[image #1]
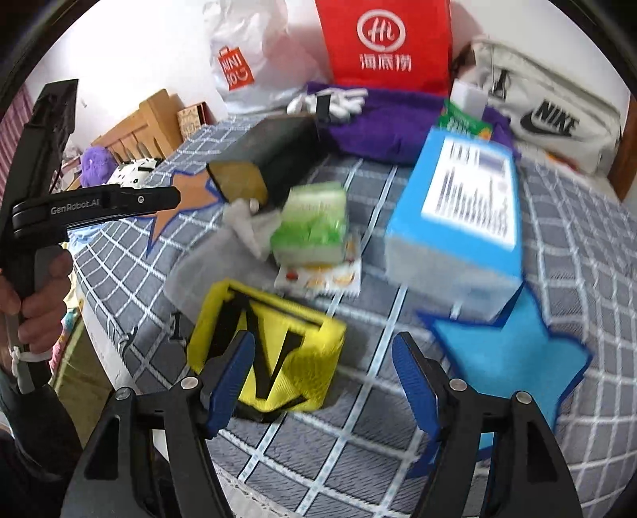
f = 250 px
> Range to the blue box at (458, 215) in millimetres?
131 mm
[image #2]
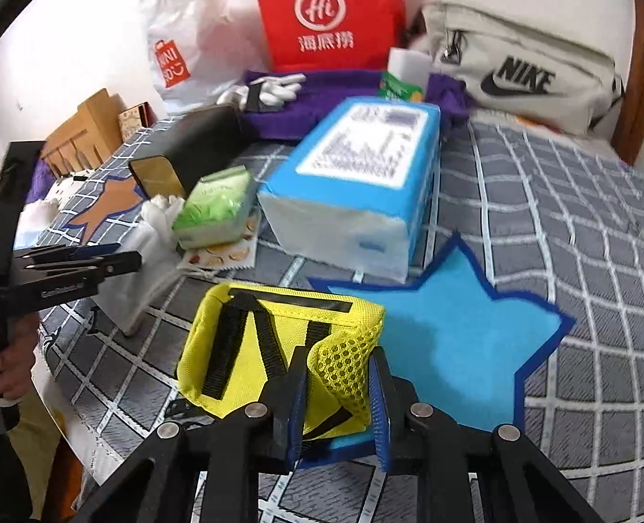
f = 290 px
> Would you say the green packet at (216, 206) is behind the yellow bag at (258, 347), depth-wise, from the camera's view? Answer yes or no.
Yes
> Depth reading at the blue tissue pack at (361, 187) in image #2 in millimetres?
150 mm
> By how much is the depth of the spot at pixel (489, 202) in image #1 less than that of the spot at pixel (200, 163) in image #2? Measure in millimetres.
132 mm
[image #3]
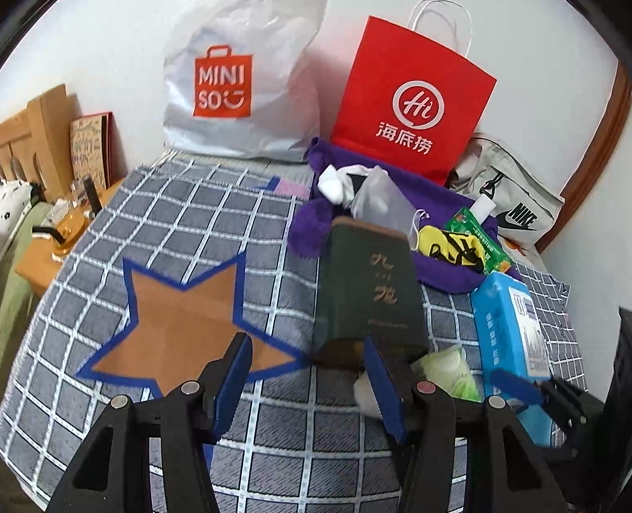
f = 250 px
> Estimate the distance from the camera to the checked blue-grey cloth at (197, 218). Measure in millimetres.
263 mm
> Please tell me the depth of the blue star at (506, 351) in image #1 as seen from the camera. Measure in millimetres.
128 mm
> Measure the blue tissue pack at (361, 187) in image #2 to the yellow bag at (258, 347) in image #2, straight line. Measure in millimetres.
97 mm
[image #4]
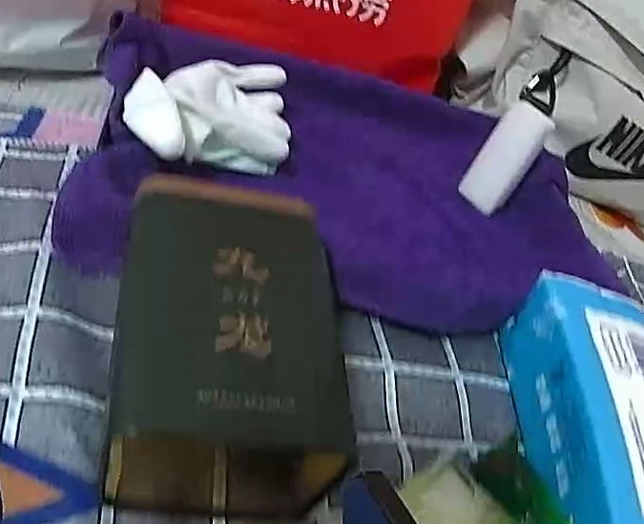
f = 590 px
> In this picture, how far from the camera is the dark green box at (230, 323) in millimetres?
190 mm
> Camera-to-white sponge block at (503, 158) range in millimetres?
393 mm
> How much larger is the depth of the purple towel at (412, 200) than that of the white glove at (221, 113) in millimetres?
76 mm
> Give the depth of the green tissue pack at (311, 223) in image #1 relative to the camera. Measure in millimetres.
183 mm
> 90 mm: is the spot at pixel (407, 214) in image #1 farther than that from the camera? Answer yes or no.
Yes
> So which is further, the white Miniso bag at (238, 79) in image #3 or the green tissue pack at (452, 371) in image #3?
The white Miniso bag
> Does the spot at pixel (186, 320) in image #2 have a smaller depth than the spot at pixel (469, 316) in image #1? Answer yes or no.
No
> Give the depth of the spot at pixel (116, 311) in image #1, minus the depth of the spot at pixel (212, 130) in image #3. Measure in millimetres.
-100 mm
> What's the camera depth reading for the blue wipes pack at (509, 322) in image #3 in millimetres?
209 mm
